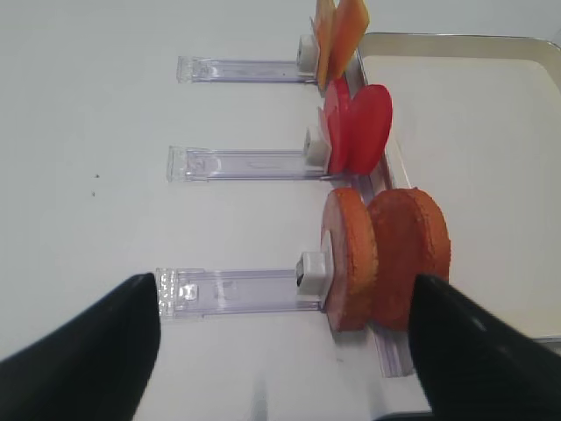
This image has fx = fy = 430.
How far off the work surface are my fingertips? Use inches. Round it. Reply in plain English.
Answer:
The tips are 8 inches up.
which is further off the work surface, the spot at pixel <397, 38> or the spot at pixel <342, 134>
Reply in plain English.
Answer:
The spot at pixel <342, 134> is higher.
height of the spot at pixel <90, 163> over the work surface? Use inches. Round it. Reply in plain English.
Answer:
Its height is 0 inches.
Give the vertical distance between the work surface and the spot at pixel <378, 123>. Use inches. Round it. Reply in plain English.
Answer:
It's 3 inches up.
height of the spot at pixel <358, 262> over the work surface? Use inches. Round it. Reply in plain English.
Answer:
It's 4 inches up.
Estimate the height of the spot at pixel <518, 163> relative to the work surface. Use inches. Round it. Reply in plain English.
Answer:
It's 0 inches up.
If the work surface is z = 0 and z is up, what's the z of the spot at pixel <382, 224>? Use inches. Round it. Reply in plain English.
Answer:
It's 2 inches up.
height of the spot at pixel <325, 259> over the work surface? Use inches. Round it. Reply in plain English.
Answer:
Its height is 2 inches.
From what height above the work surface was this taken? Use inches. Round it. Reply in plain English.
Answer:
It's 13 inches up.
